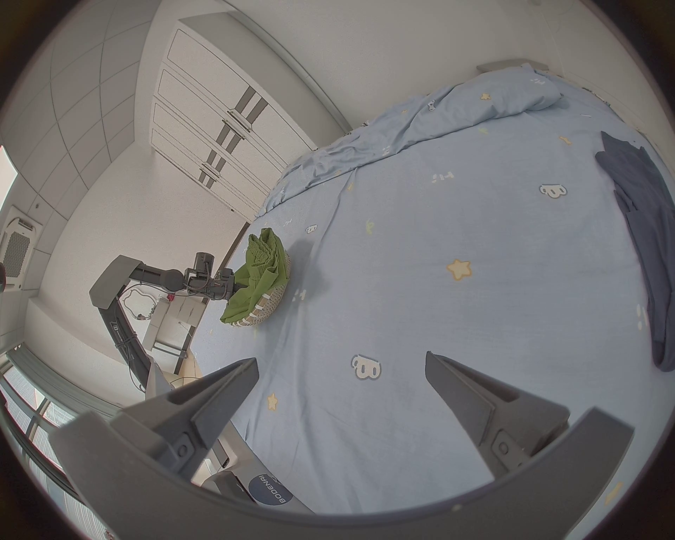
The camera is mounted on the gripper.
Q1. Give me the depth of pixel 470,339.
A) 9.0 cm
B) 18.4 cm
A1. B)

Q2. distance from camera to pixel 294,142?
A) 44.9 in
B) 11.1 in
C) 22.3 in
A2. A)

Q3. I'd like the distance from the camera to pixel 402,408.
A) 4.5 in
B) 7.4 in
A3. B)

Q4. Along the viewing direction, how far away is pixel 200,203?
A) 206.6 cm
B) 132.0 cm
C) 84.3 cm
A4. A)

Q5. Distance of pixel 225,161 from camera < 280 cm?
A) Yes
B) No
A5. A)

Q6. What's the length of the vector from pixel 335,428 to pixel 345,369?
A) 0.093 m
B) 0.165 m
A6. A)

